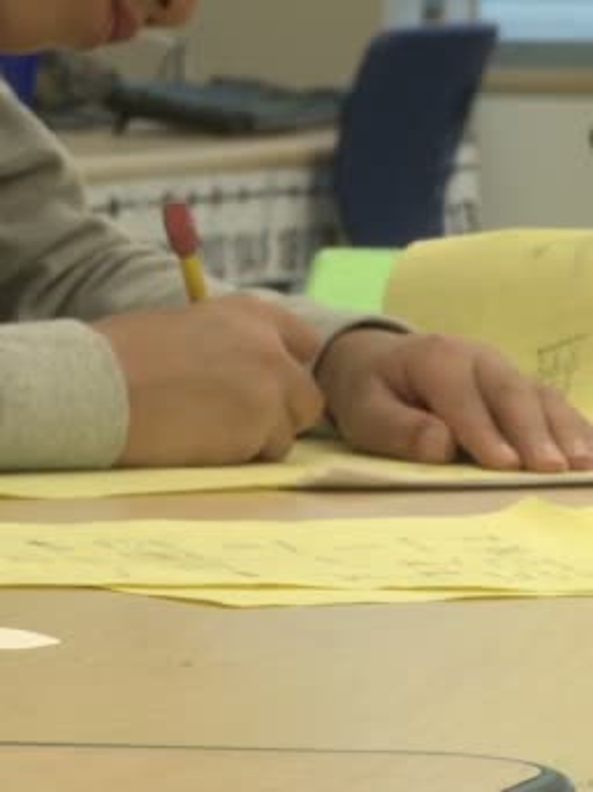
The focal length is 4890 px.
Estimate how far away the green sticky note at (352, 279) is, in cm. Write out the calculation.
Edge pixels: (305, 294), (401, 251)
Real size ≈ 6.0 cm
Size in pixels = √((401 − 305)² + (294 − 251)²) = 105 px
Distance = focal length × real size ÷ size in pixels = 4890 × 6.0 ÷ 105 = 279.4 cm
